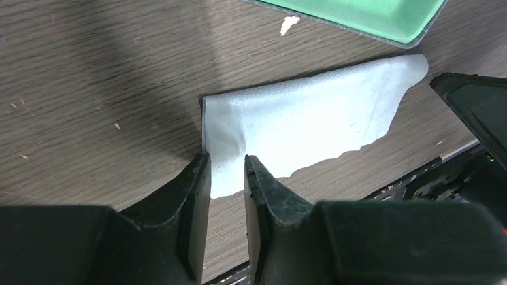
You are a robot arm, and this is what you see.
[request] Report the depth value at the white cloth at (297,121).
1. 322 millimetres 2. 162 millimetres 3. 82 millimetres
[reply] 2.
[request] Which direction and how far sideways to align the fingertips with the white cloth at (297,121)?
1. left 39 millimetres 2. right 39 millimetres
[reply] 2.
